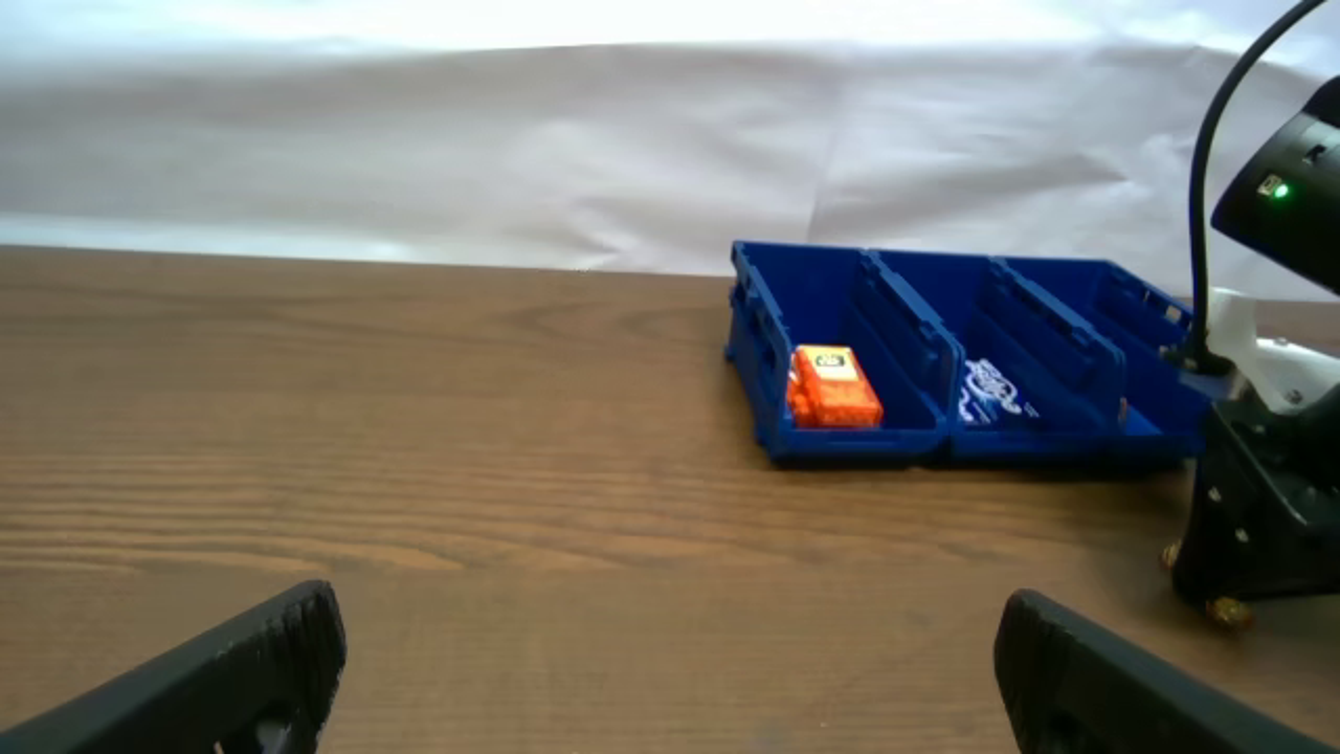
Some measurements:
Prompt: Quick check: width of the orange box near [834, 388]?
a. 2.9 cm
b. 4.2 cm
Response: b.

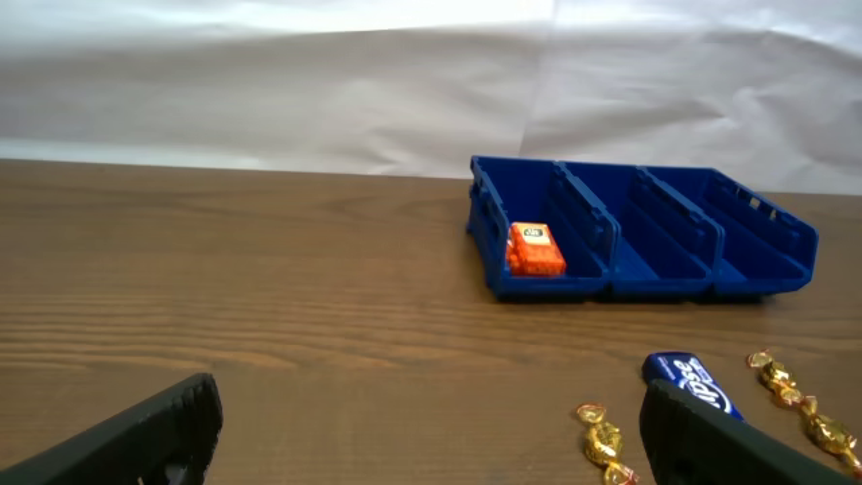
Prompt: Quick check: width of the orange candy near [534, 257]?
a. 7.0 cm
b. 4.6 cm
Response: b.

